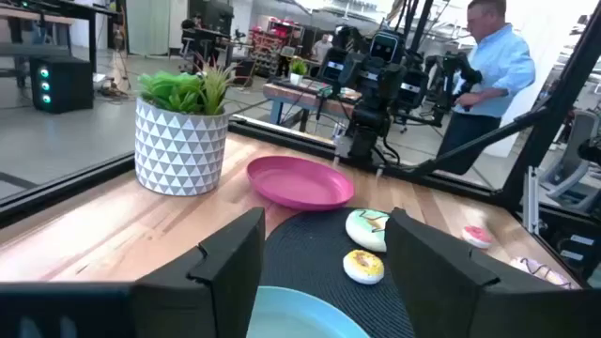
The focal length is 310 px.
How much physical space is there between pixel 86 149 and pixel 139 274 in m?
3.347

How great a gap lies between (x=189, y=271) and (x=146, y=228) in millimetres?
373

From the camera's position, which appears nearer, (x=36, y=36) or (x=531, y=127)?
(x=531, y=127)

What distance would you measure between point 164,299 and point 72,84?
15.319 feet

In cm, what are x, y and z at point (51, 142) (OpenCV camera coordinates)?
(-249.3, -29.3, 297.7)

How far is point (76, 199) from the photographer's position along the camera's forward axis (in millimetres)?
408

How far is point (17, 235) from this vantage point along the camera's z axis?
32.7 cm

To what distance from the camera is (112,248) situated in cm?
34.3

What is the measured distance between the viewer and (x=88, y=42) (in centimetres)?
469.1

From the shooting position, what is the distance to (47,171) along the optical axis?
249.2 cm

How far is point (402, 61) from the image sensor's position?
591 millimetres

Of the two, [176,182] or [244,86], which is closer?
[176,182]

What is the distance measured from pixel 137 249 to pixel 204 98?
0.756 ft

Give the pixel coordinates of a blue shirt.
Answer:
(493, 66)

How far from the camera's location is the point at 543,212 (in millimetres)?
707

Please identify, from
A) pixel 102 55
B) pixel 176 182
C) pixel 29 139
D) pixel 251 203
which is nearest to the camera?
pixel 176 182

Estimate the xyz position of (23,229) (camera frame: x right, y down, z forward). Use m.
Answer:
(-0.312, 0.065, 0.337)

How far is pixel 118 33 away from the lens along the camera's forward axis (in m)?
5.085
